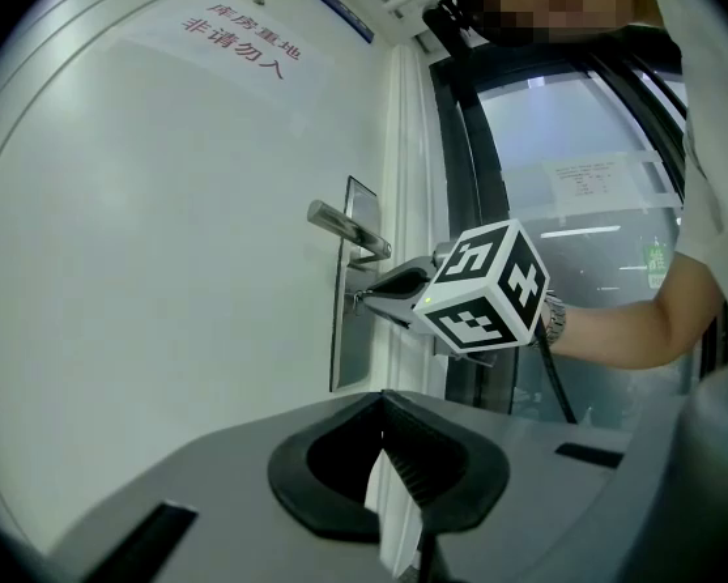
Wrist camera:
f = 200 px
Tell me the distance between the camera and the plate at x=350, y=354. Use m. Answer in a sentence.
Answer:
The z-distance from the camera to the plate at x=350, y=354 is 0.277 m.
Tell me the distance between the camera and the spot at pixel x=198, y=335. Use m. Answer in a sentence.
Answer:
The z-distance from the camera to the spot at pixel x=198, y=335 is 0.152 m.
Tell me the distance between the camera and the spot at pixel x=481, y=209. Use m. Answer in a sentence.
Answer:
The z-distance from the camera to the spot at pixel x=481, y=209 is 0.620 m.
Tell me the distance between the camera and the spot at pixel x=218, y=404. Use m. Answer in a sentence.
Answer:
The z-distance from the camera to the spot at pixel x=218, y=404 is 0.156 m.
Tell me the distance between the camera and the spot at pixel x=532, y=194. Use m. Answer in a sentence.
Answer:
The z-distance from the camera to the spot at pixel x=532, y=194 is 0.508 m.
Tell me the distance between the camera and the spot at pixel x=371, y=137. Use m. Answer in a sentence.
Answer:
The z-distance from the camera to the spot at pixel x=371, y=137 is 0.349 m.
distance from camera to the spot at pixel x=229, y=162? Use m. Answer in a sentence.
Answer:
The photo places the spot at pixel x=229, y=162 at a depth of 0.172 m.
